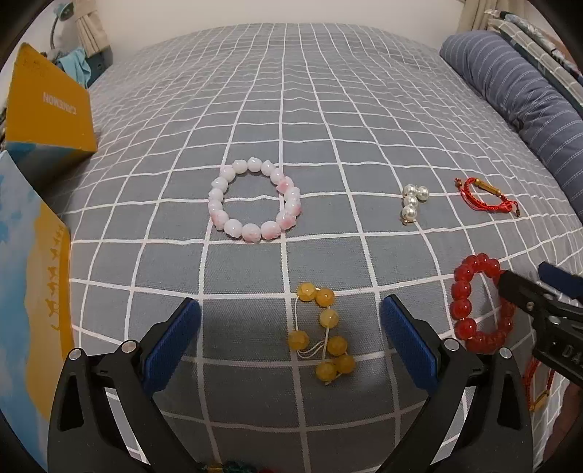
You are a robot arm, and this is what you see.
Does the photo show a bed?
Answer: Yes.
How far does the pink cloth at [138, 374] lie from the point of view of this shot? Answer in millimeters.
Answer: Not in frame.
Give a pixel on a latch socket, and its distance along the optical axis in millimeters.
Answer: Not found.
